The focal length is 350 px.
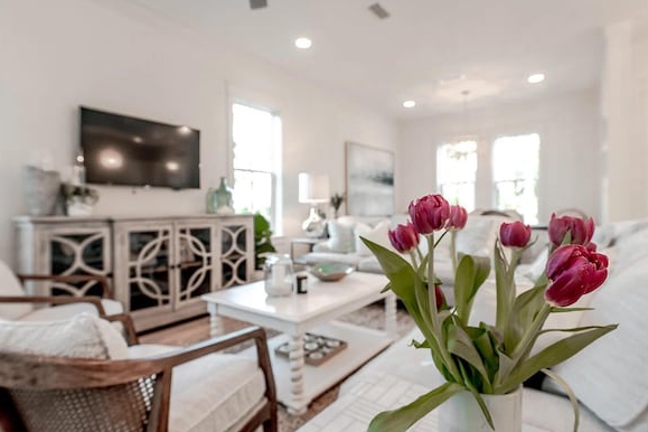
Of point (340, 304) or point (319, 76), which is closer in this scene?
point (340, 304)

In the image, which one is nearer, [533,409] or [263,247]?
[533,409]

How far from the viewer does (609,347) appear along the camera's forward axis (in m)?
0.81

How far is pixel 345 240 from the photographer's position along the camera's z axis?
13.6 feet

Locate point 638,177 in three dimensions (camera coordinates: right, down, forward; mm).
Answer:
(3672, -452, 4042)

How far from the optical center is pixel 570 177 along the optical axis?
18.5 ft

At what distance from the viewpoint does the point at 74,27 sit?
272cm

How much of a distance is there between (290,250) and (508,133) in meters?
4.43

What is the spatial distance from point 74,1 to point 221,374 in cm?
314

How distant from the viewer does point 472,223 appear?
3512 millimetres

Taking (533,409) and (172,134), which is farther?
(172,134)

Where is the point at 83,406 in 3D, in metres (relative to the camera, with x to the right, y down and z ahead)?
(-0.57, 0.45, 0.83)

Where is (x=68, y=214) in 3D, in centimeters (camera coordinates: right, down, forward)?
(-185, -1, 252)

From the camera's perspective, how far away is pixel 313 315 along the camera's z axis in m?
1.73

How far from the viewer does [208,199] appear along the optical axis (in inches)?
141

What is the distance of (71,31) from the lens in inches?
106

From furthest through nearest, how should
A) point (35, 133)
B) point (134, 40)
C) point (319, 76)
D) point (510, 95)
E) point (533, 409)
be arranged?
point (510, 95)
point (319, 76)
point (134, 40)
point (35, 133)
point (533, 409)

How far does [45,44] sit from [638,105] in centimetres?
586

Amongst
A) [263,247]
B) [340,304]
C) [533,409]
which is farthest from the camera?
[263,247]

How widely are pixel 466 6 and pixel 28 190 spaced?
3807 mm

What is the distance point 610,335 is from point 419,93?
17.3 ft

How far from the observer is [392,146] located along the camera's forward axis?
7.02 meters

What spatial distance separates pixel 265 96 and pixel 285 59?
50 centimetres
